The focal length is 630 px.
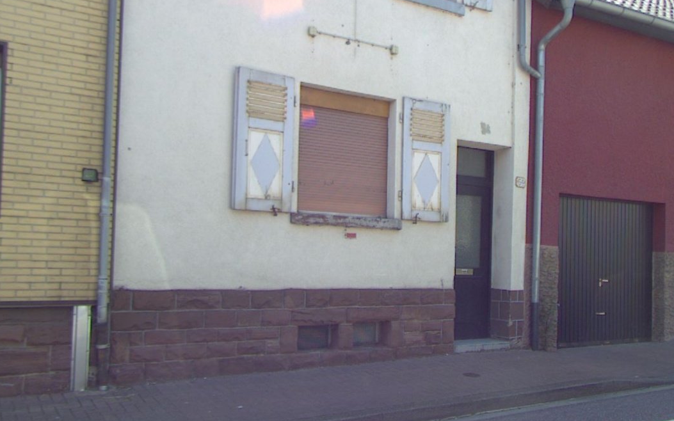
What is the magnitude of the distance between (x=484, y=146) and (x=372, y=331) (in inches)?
119

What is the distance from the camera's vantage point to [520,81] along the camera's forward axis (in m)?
8.72

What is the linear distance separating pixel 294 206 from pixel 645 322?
6.64m

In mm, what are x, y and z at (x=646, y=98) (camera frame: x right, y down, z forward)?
(4925, -1714, 10092)

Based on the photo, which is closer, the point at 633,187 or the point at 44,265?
the point at 44,265

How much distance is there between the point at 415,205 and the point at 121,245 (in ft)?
11.5

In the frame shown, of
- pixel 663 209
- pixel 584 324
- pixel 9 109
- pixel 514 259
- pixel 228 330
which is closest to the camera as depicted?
pixel 9 109

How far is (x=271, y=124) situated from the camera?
678cm

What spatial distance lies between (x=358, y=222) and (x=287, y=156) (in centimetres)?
114

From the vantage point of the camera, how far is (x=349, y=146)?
7.50 meters

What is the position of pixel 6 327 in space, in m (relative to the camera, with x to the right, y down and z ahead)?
(-2.85, 0.97, 5.41)

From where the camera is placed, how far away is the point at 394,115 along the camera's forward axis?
7675 millimetres

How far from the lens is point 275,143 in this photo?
678 cm

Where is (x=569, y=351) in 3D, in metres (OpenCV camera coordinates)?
(3.11, 1.82, 8.39)

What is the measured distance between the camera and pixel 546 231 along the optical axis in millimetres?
8826

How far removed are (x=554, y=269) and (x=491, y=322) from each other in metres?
1.20

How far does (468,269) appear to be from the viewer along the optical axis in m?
8.67

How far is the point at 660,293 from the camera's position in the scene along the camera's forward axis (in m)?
10.2

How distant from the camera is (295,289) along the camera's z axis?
684 centimetres

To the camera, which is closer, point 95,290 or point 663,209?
point 95,290

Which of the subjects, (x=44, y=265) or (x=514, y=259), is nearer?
(x=44, y=265)

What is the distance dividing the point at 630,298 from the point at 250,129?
6945mm

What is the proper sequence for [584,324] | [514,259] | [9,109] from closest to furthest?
1. [9,109]
2. [514,259]
3. [584,324]
